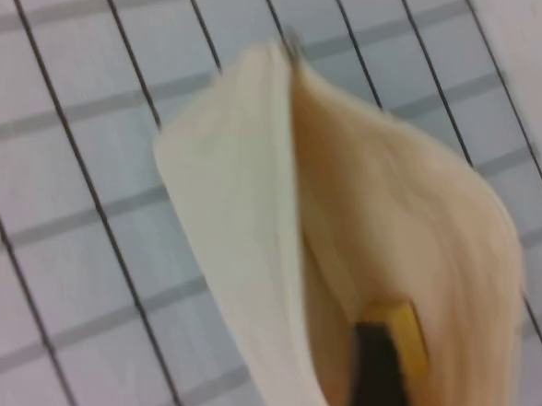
farther from viewpoint the point at (504, 28) vs the point at (122, 339) = the point at (504, 28)
estimated depth of the point at (135, 144) = 29 centimeters
distance from camera to the point at (349, 242) = 29 centimeters
the point at (178, 244) distance from lens = 28 centimeters
the point at (159, 286) camera depth = 28 centimeters
the point at (76, 74) z distance from camera = 29 centimeters
dist the point at (135, 144) to the point at (76, 74) = 5 centimeters
